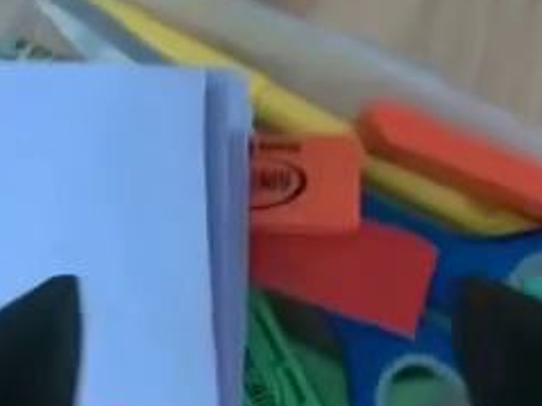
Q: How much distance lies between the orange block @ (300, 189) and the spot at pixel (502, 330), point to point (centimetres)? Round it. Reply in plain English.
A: Between the orange block @ (300, 189) and the spot at pixel (502, 330), the distance is 6 cm.
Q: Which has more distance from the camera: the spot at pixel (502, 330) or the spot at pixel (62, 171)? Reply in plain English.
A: Of the spot at pixel (62, 171) and the spot at pixel (502, 330), the more distant from the viewpoint is the spot at pixel (62, 171).
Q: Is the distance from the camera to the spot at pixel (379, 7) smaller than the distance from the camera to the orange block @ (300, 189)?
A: no
